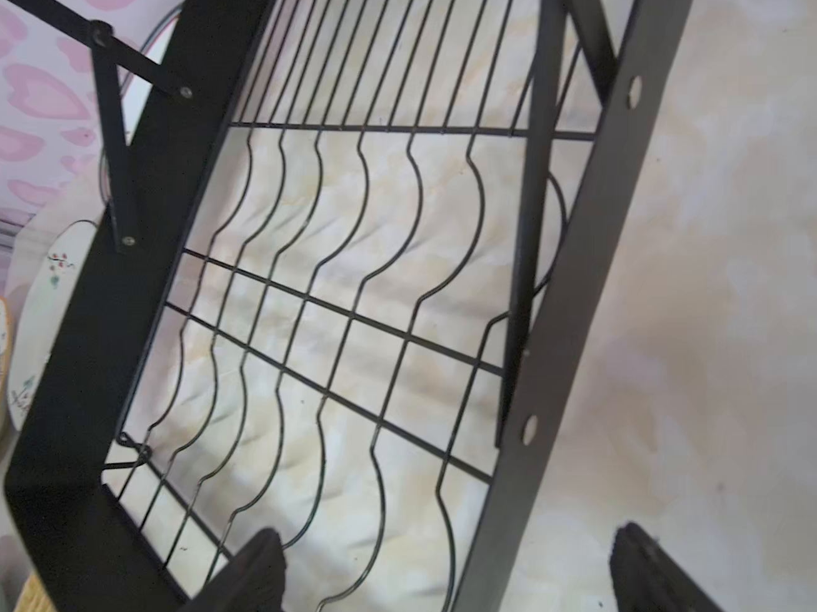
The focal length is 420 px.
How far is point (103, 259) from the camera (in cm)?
25.8
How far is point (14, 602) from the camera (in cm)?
36.6
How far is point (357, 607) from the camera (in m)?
0.188
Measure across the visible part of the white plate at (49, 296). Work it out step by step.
Actual size ≈ 18.6 cm
Opposite edges: (8, 405), (76, 222)
Apparent size = sqrt((76 - 8)^2 + (405 - 222)^2) = 195 px
